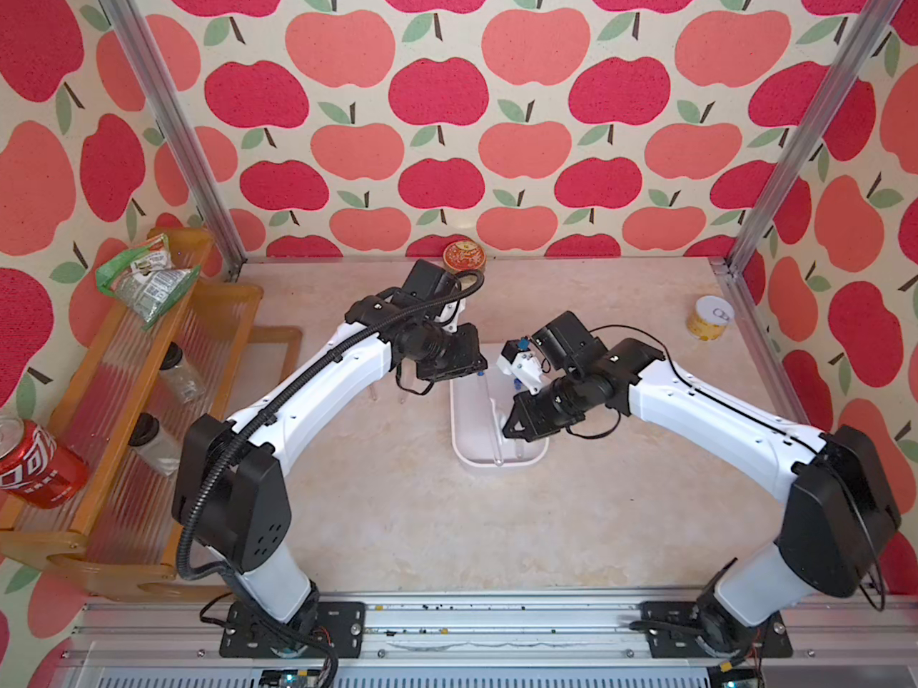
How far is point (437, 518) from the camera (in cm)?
86.0
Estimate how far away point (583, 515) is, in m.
0.863
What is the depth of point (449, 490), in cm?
88.8
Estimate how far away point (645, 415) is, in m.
0.585
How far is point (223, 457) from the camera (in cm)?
43.8
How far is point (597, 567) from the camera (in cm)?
81.2
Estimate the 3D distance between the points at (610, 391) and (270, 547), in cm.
38.9
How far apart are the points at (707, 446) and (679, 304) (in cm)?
67.6
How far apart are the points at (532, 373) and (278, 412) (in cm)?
39.4
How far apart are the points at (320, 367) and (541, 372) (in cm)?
34.5
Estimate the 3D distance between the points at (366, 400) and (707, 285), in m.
0.795
